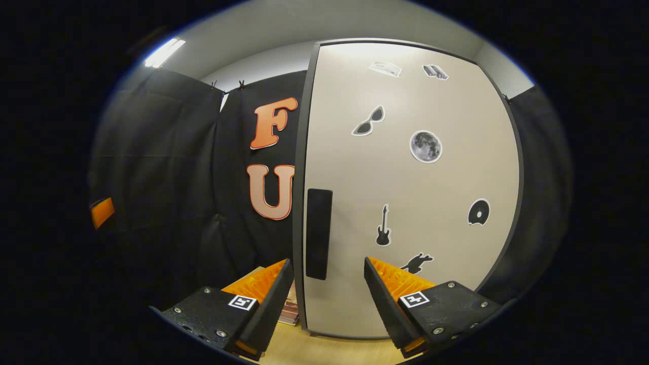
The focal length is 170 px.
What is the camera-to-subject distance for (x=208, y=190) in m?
0.704

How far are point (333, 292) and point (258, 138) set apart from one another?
0.789 m

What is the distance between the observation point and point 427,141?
0.614 ft

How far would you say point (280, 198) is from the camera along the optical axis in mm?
715

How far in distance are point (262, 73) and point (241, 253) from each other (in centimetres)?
143.3

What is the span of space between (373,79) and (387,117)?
3.57 inches

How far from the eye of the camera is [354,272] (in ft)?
0.710

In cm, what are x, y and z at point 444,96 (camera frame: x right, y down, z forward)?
(19.4, -16.8, 17.4)

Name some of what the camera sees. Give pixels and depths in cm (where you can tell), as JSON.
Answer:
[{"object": "black handle", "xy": [319, 234]}, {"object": "cabinet door", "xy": [415, 192], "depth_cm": 19.4}]

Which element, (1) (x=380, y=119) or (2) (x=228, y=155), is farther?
(2) (x=228, y=155)

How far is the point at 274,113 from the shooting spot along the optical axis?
0.723 m

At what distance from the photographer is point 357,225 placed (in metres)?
0.212

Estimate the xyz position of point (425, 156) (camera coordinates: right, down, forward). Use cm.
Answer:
(13.6, -4.5, 18.9)

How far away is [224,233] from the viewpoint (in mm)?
707

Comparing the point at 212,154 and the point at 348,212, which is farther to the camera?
the point at 212,154

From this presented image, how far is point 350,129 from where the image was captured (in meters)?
0.214

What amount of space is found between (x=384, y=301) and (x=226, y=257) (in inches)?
36.22
